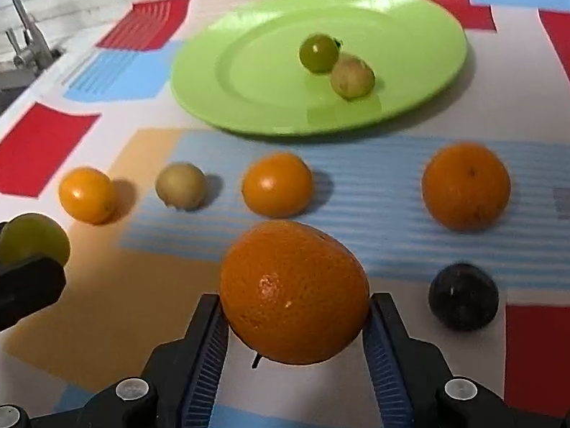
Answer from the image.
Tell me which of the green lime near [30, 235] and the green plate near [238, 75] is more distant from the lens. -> I think the green plate.
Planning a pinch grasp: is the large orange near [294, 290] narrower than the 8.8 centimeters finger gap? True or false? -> True.
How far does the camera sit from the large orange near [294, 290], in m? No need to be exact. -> 0.10 meters.
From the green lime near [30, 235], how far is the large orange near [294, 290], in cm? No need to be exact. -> 10 centimeters or so.
